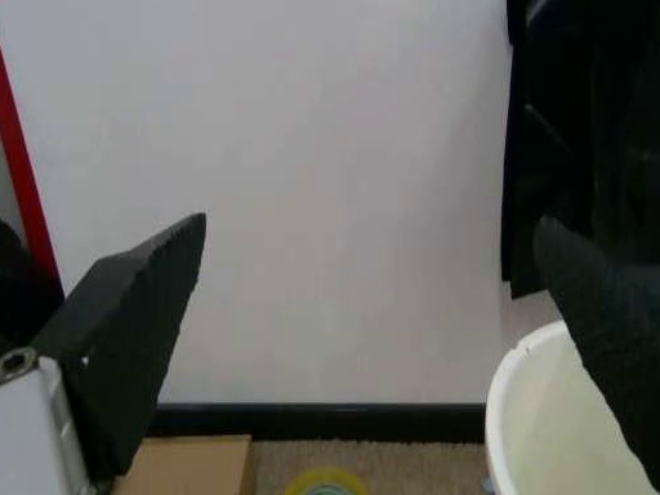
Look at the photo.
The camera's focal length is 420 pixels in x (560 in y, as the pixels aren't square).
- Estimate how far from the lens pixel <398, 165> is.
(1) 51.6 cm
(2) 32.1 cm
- 1
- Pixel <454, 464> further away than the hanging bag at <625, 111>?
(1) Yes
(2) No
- 1
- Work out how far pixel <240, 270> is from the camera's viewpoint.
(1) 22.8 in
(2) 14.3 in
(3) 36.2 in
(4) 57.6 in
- 1
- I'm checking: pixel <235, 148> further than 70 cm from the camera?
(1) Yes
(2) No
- 2
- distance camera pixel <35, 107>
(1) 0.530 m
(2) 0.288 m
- 1
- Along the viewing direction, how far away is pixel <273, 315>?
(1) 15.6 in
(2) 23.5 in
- 2
